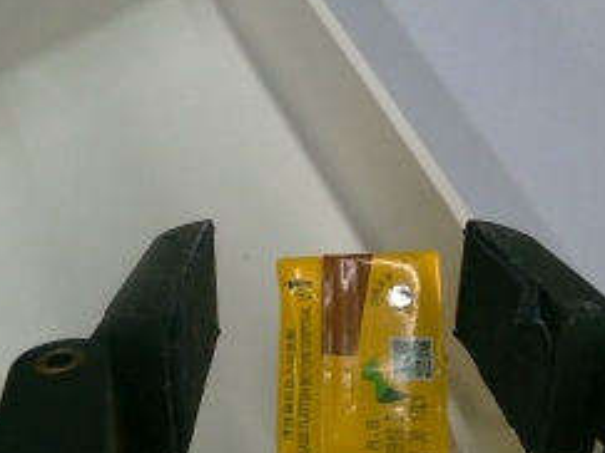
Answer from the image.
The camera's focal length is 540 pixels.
Tell me the distance between pixel (496, 294) and pixel (83, 105). Use meters. Digits only.
Answer:
0.250
So how far is pixel (414, 123) from pixel (11, 33), in meters? Digits only.
Answer:
0.202
Where along the depth axis is pixel (496, 294), counting from the camera, in meters? Digits only.
Answer:
0.087
Which is farther out, pixel (11, 33) or pixel (464, 396)?
Answer:
pixel (11, 33)
Estimate how far from the lens pixel (145, 8) is. Use meters. Digits only.
Answer:
0.290
For this image, determine the depth of pixel (33, 210). Use meters. Digits only.
Answer:
0.264
Estimate the camera's range to pixel (414, 123). Use meters. Digits only.
Answer:
0.260
